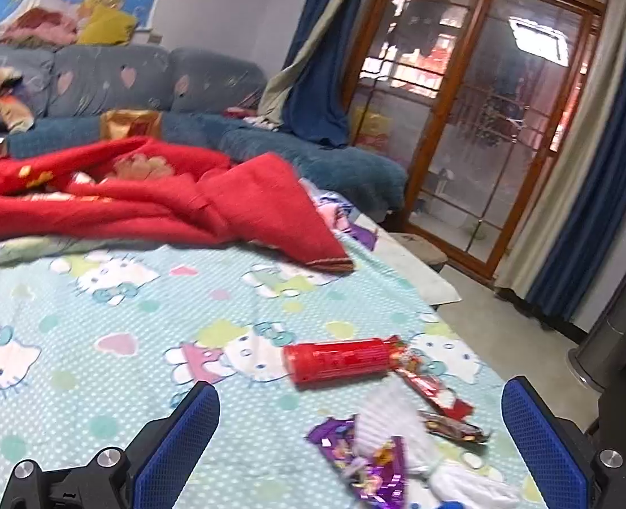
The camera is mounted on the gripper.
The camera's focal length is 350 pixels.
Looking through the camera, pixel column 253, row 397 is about 24 centimetres away.
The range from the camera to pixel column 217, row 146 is 200 centimetres.
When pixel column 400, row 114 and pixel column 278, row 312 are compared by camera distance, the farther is pixel column 400, row 114.
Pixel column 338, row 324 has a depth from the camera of 36 centimetres.
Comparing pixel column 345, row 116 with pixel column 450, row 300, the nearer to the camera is pixel column 450, row 300.
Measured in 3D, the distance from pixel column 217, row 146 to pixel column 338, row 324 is 190 centimetres.
